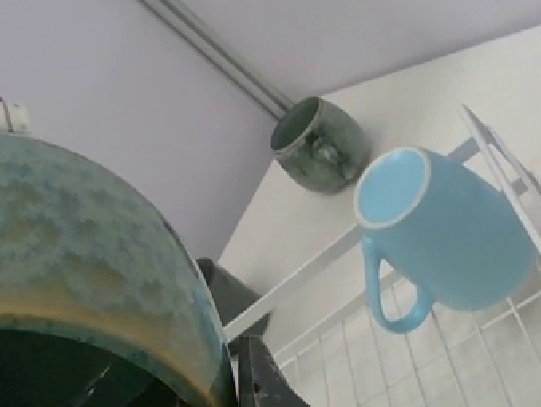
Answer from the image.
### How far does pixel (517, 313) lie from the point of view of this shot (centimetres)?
approximately 44.6 centimetres

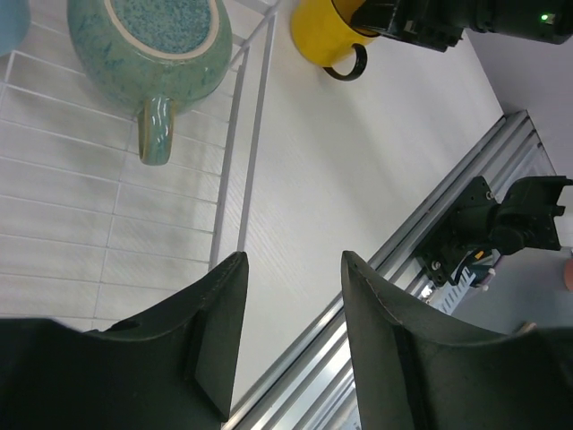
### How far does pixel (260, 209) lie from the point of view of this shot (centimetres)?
approximately 38.1 centimetres

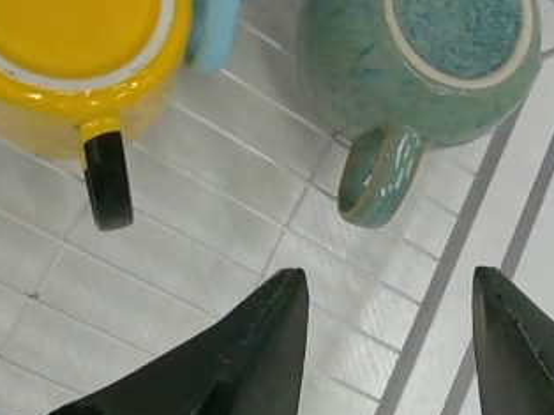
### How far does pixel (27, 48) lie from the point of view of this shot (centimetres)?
approximately 23.2 centimetres

